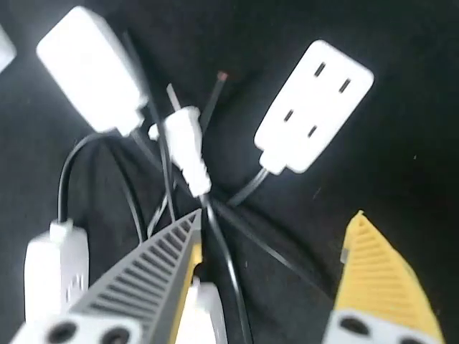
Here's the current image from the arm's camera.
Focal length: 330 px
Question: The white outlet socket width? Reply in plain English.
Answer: The white outlet socket measures 3.0 centimeters across.

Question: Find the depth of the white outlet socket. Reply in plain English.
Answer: The white outlet socket appears at a camera distance of 13.6 centimeters.

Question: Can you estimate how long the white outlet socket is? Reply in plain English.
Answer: The overall length of the white outlet socket works out to 5.7 centimeters.

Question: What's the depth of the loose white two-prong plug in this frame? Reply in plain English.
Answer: From where the picture was taken, the loose white two-prong plug is about 15.0 centimeters away.

